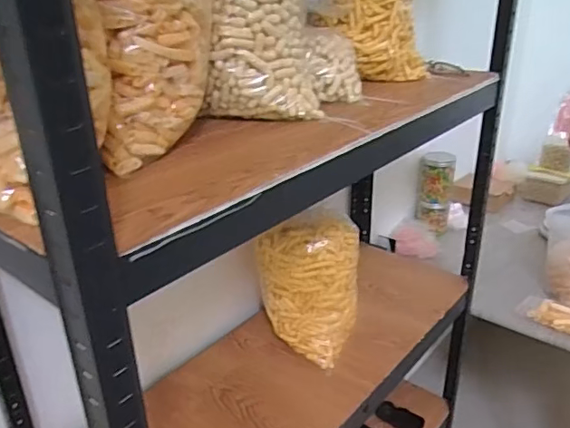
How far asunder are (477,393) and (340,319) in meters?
1.157

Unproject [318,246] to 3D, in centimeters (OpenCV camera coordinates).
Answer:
(5.5, 5.4, 88.8)

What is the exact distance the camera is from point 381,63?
2.986 feet

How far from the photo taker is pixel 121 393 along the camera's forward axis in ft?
1.463

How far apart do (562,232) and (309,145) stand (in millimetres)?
922

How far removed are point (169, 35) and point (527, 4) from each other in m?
1.741

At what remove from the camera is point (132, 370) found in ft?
1.458

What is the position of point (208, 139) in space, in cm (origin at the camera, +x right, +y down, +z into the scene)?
(-9.8, -9.7, 67.7)

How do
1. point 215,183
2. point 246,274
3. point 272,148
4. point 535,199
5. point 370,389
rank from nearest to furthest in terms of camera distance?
point 215,183
point 272,148
point 370,389
point 246,274
point 535,199

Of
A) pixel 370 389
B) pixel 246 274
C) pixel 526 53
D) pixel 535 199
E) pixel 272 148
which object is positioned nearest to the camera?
pixel 272 148

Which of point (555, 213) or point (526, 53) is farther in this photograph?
point (526, 53)

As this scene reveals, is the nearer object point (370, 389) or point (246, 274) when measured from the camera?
point (370, 389)

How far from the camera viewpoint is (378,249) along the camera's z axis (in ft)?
4.434

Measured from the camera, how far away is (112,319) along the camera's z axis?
1.376ft

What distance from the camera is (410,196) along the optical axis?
1485mm

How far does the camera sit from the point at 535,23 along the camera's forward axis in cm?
191.6

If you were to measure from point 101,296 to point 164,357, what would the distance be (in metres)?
0.622

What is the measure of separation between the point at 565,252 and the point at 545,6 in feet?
3.392

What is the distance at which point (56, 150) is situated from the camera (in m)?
0.346

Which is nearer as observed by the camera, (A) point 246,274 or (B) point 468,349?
(A) point 246,274

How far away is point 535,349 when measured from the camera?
5.819ft

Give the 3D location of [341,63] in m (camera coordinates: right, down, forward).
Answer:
(0.086, -0.230, 0.817)

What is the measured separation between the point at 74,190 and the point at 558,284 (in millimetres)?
1231
